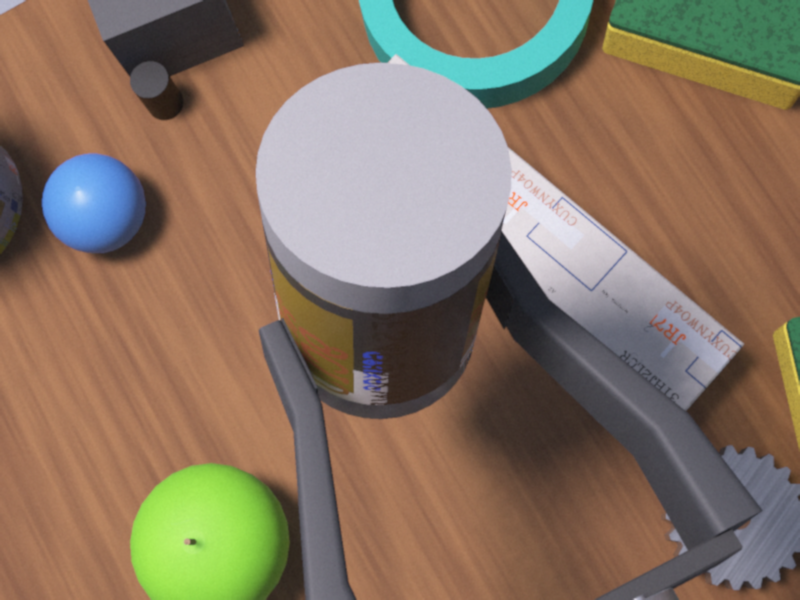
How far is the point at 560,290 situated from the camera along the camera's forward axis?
470 millimetres

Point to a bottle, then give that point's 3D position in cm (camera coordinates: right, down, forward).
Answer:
[383, 231], at (-0.4, -1.6, 26.6)

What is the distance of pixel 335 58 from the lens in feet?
1.754

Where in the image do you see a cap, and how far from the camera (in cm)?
(156,90), 50.7 cm

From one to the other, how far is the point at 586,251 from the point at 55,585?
0.857 ft

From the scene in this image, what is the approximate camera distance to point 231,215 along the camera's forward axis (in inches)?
20.55

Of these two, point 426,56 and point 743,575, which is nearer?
point 743,575

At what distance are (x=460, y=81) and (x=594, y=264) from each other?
0.328ft

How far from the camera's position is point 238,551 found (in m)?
0.438

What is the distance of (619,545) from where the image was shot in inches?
18.96

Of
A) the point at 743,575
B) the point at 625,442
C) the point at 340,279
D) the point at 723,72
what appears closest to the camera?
the point at 340,279

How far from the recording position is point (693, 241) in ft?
1.660

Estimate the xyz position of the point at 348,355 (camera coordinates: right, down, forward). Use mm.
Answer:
(-13, 14, 304)

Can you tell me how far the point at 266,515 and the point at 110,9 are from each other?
0.219 metres

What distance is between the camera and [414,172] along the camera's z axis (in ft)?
0.894

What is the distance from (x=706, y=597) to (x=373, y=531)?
0.138 m

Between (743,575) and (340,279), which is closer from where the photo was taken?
(340,279)

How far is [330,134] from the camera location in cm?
27.6

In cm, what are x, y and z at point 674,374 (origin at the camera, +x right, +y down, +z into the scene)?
(10.8, 2.9, 46.0)
